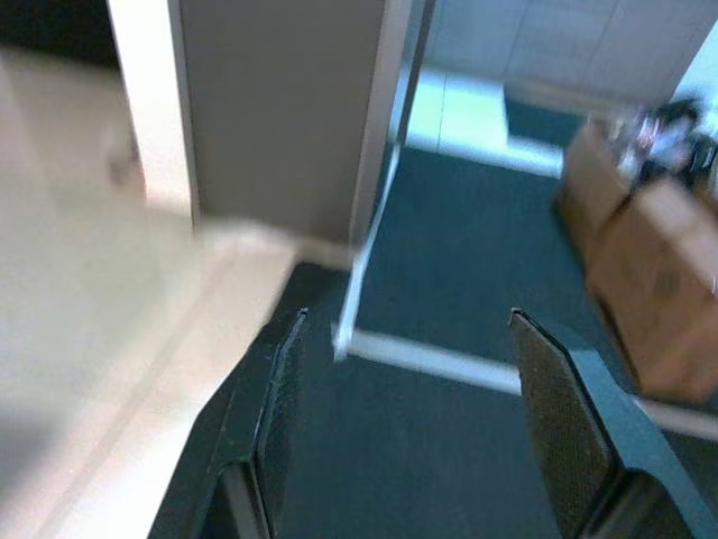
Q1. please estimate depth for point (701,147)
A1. 118.0 cm

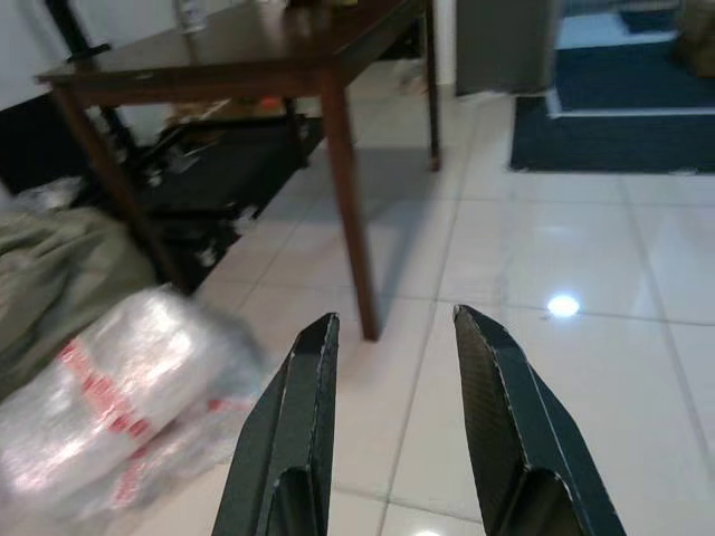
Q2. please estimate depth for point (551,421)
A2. 7.2 cm

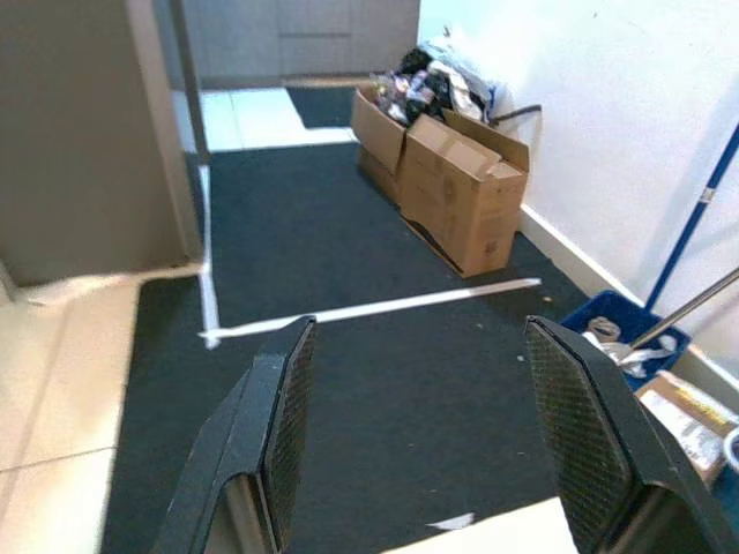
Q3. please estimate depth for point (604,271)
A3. 130.8 cm

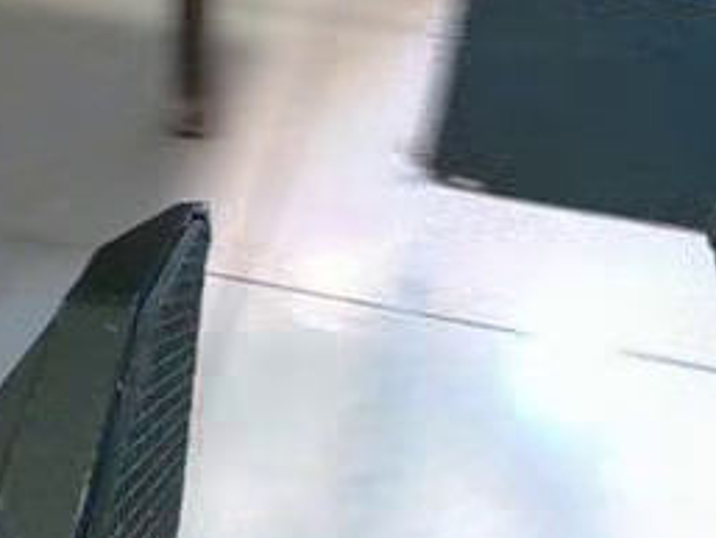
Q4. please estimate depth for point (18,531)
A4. 7.3 cm

